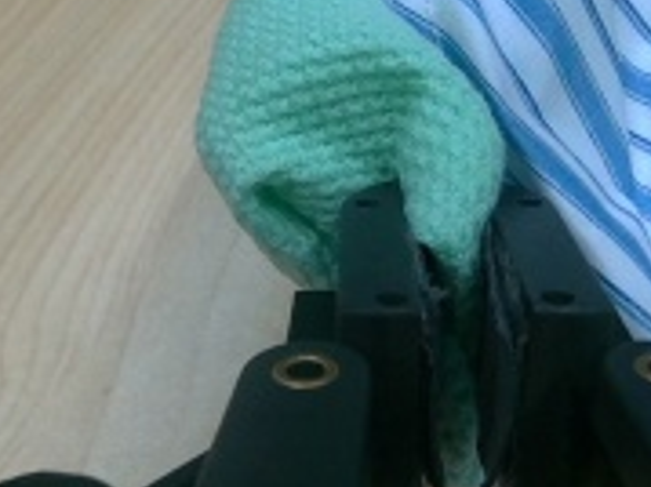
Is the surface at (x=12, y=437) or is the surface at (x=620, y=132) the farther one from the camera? Of the two, the surface at (x=12, y=437) and the surface at (x=620, y=132), the farther is the surface at (x=12, y=437).
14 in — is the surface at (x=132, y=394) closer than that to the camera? Yes
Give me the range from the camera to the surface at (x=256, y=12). The picture puts the surface at (x=256, y=12) at a depth of 4.2 in.
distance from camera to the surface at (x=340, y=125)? Measured from the camera, the surface at (x=340, y=125) is 4.0 in away.
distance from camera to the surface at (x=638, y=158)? The surface at (x=638, y=158) sits 4.6 in from the camera.
